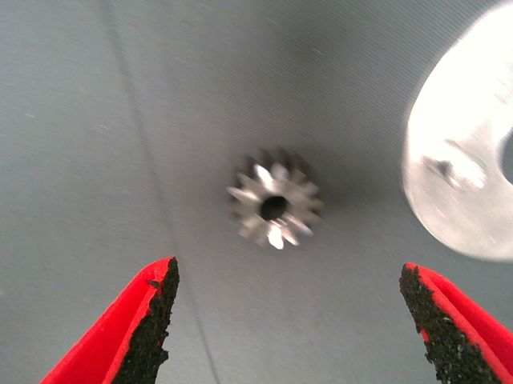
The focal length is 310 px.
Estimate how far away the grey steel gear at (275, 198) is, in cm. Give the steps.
Real size ~ 4.1 cm
Edge pixels: (265, 161), (287, 241)
Apparent size = sqrt((287 - 265)**2 + (241 - 161)**2) = 83 px
Distance from the camera = focal length * real size / apparent size = 310 * 4.1 / 83 = 15.3 cm
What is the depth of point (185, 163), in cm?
15.9
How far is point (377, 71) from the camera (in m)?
0.139
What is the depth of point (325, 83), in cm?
14.1
